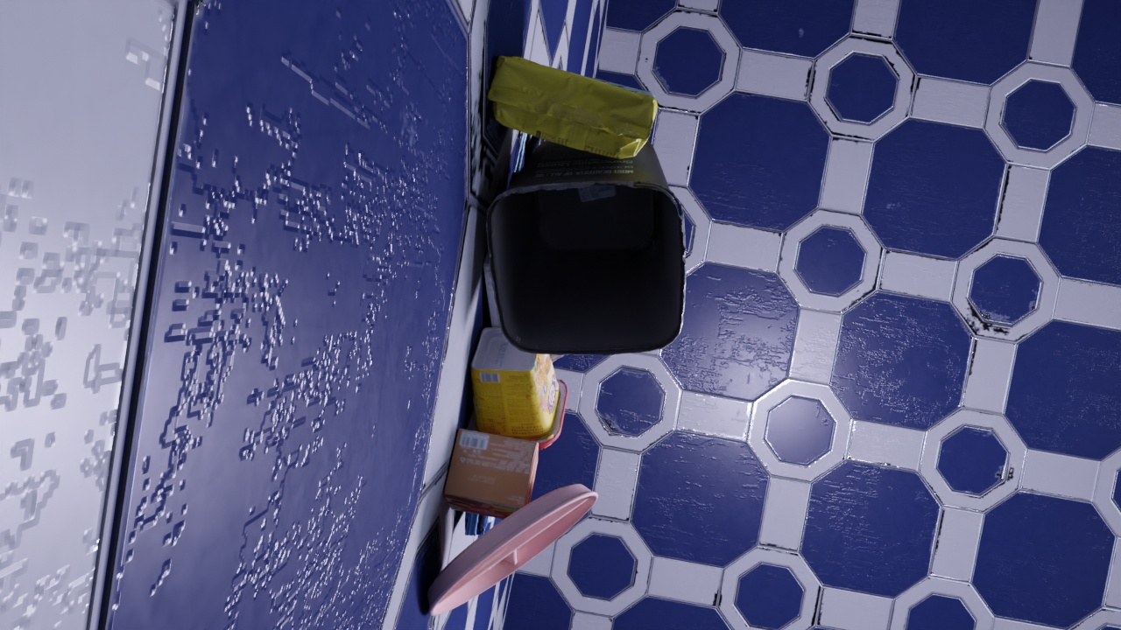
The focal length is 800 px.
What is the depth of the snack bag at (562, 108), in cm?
83.8
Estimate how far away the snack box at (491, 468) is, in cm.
92.9
